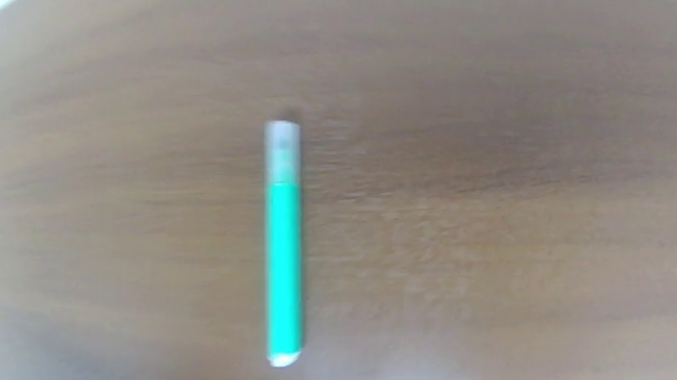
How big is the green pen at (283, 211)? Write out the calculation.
Real span ≈ 13.8 cm
Endpoints: (282, 120), (285, 365)
Span in the image = √((285 - 282)² + (365 - 120)²) = 245 px
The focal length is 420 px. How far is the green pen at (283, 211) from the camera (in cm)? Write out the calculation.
Depth = focal length · real span / span in the image = 420 · 13.8 / 245 = 23.7 cm
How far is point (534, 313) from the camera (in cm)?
18.9
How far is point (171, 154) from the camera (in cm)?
26.9
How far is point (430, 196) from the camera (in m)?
0.214
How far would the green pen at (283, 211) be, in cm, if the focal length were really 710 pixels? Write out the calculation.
Depth = focal length · real span / span in the image = 710 · 13.8 / 245 = 40.0 cm
